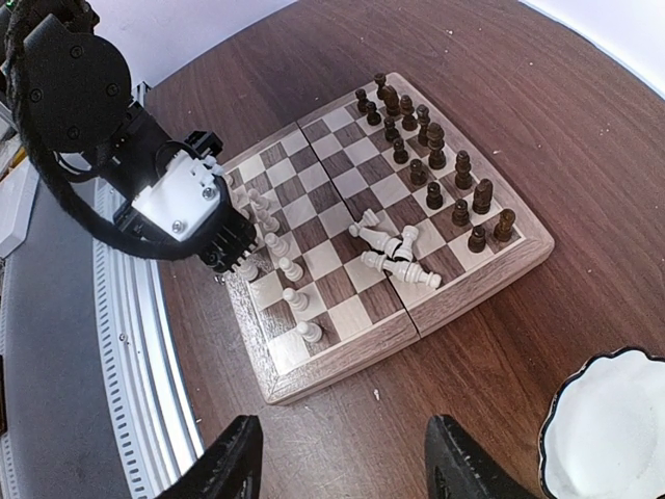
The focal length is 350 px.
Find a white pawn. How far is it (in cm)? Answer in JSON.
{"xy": [296, 298], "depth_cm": 30.1}
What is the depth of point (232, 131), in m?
0.482
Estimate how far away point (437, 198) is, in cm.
30.0
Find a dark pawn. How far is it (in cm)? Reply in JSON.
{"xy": [476, 239], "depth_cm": 26.6}
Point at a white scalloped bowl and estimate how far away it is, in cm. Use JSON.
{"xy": [604, 428], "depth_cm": 19.9}
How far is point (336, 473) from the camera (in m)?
0.258
